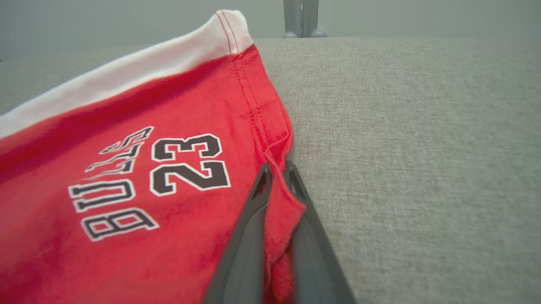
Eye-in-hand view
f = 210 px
Q1. For this image, determine the depth of point (487, 78).
A: 6.1 cm
B: 13.3 cm
A1. B: 13.3 cm

Q2. Which of these two is further from the camera: point (436, 103), point (369, 253)?
A: point (369, 253)
B: point (436, 103)
A2. B: point (436, 103)

Q3. How far is point (306, 93) to point (44, 107)?
A: 4.1 cm
B: 14.2 cm
C: 2.2 cm
D: 7.6 cm
A3. B: 14.2 cm

Q4. distance camera point (44, 107)
A: 9.6 cm
B: 15.3 cm
C: 6.0 cm
A4. A: 9.6 cm

Q5. I'd like the distance from the camera to point (391, 164).
A: 3.9 cm
B: 6.2 cm
C: 9.9 cm
A5. C: 9.9 cm

Q6. Camera-to-point (306, 93) range?
A: 44.5 cm
B: 13.7 cm
C: 20.3 cm
D: 30.0 cm
A6. B: 13.7 cm

Q7. Give me the depth of point (471, 209).
A: 3.8 cm
B: 8.3 cm
A7. B: 8.3 cm

